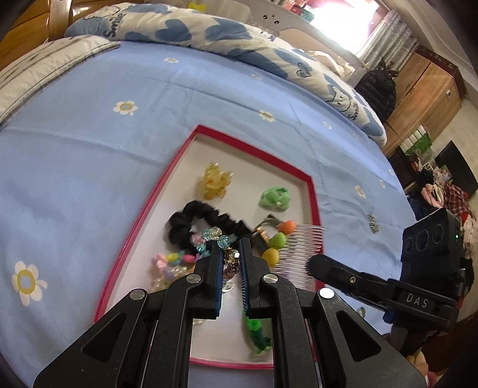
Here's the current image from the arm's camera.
- Which side of the image should the red-rimmed tray at column 155, row 197 move toward to become horizontally centred?
= right
- I'm curious, is the yellow clip wider than 7.2 cm? Write 1 for yes and 0 for no.
= 0
- what move in the camera's directions, left/right, up/down and forward/back, gets the yellow clip at column 214, row 181 to where the black scrunchie at column 182, row 221 is? Measure in cm. Count left and up and forward as positive.
= +2.7, -4.2, -4.3
